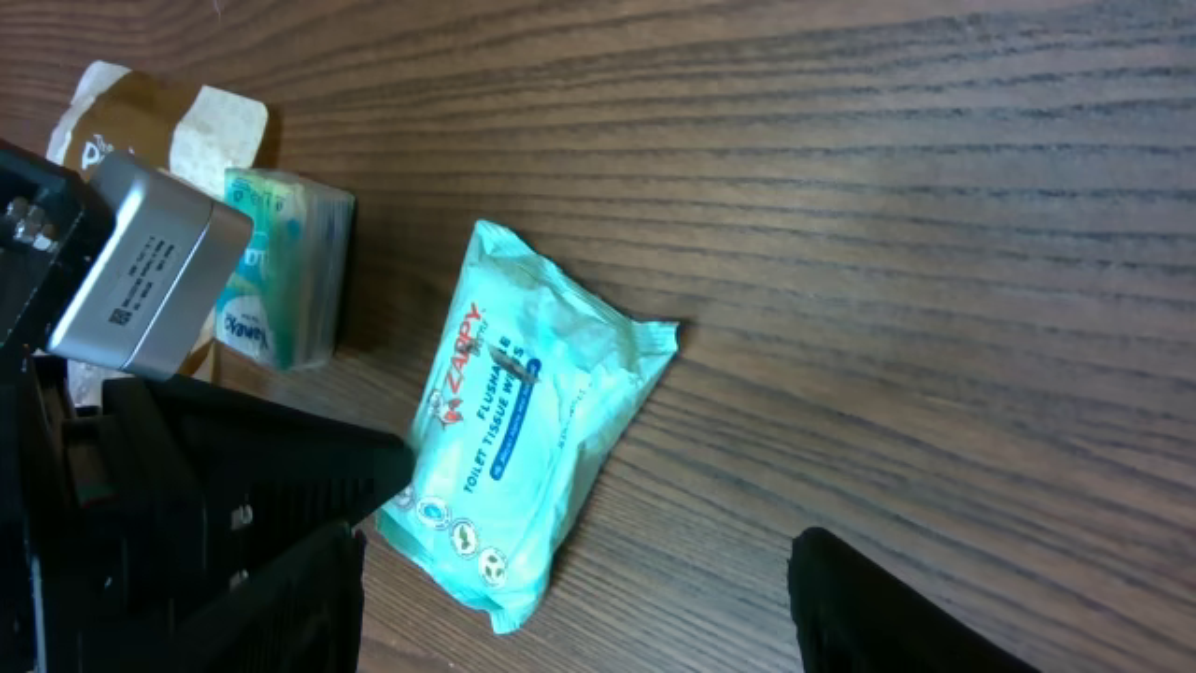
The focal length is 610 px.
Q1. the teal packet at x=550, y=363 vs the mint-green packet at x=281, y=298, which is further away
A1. The mint-green packet.

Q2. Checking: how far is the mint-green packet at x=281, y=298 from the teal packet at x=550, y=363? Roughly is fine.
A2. 12 cm.

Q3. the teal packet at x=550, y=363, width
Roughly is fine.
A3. 7 cm.

